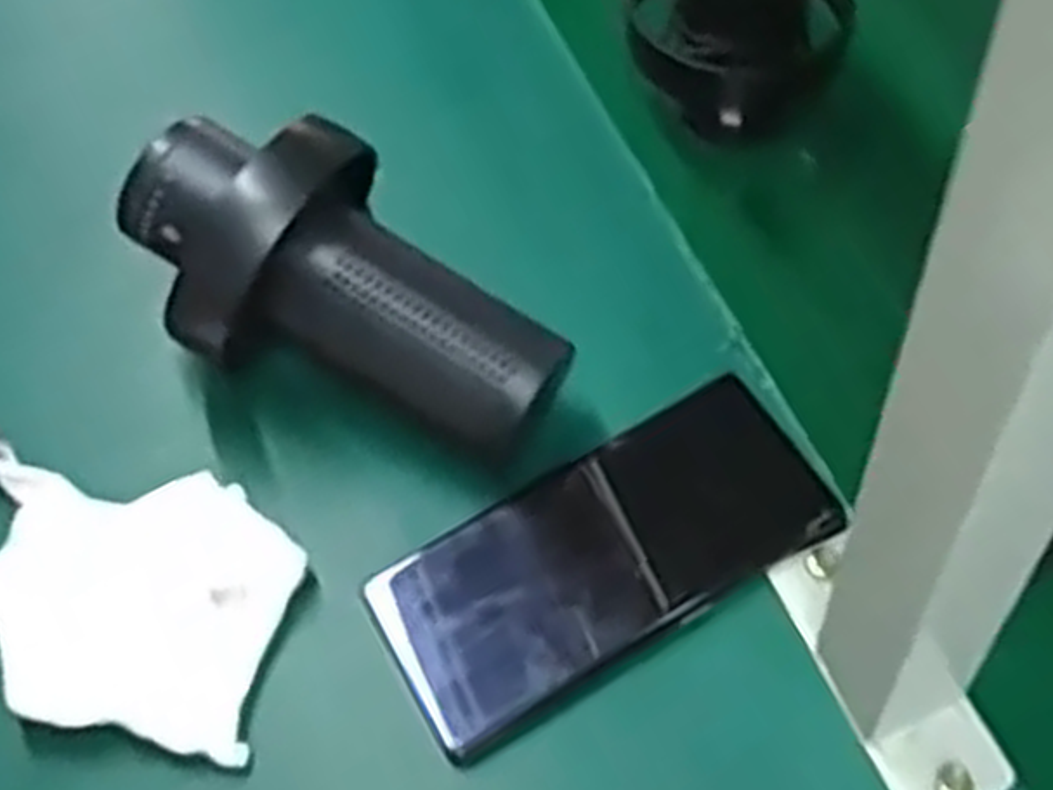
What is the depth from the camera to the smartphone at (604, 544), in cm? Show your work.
Edges: (403, 676), (790, 437)
Actual size across the line of sight: about 16.5 cm
Size in the image = sqrt((790 - 403)^2 + (676 - 437)^2) = 455 px
Focal length: about 1360 px
Distance = focal length * actual size / size in the image = 1360 * 16.5 / 455 = 49.3 cm
